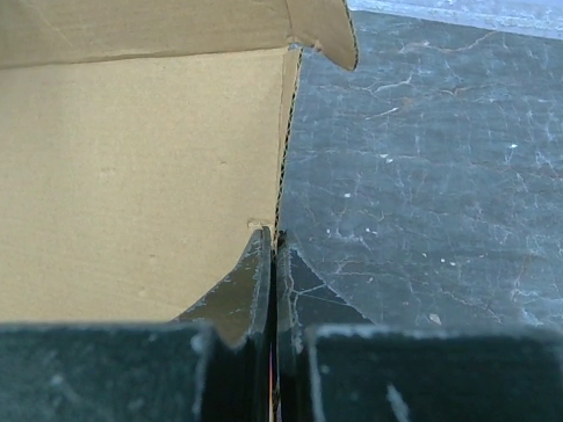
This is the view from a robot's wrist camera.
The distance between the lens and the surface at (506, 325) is 0.308 metres.
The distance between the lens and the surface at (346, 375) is 0.033 metres.
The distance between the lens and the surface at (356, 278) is 0.344 metres.
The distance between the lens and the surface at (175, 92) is 0.195 metres.
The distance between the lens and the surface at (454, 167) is 0.386 metres.
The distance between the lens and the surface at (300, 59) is 0.165 metres.
